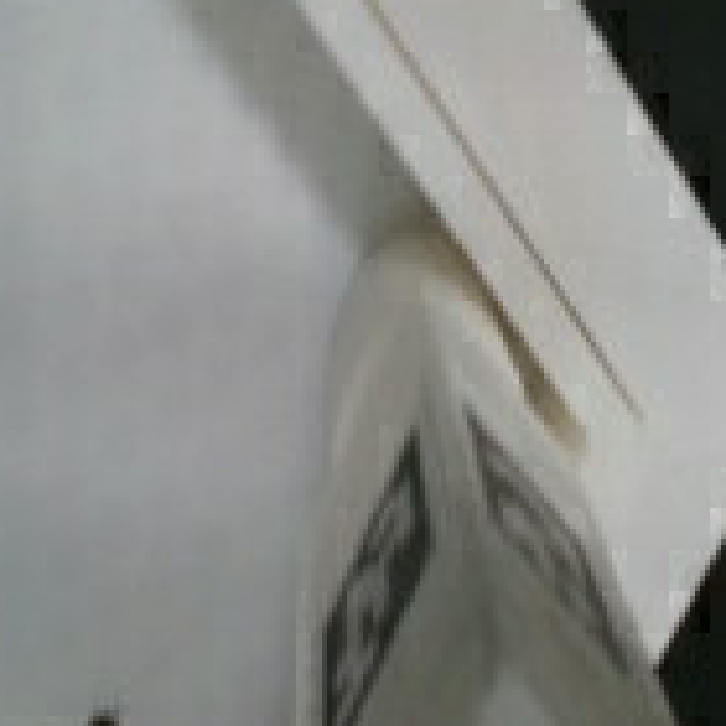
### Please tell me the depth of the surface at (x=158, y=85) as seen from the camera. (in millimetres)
It's 150 mm away.

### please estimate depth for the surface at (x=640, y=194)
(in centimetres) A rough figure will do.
Roughly 13 cm from the viewpoint.

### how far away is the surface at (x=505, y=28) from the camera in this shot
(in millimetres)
124 mm.

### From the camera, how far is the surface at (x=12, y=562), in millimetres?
It's roughly 164 mm from the lens.

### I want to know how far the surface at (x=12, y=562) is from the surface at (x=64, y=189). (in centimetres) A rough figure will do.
It's about 4 cm.

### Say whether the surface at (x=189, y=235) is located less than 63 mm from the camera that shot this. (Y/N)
N

